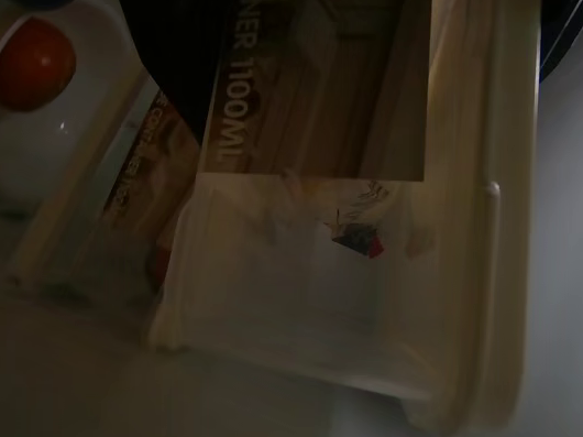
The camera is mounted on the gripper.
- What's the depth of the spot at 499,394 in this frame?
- 2.7 inches
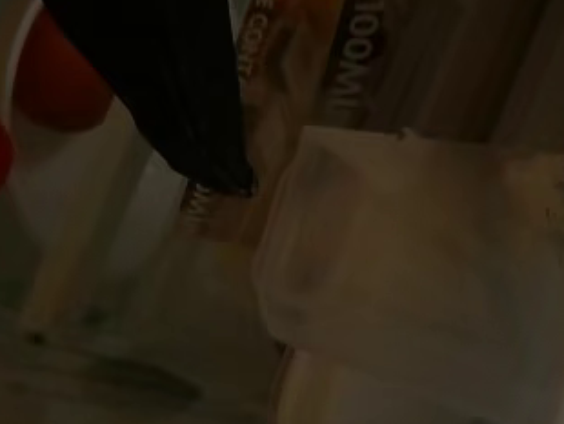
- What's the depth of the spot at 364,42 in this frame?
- 4.5 inches
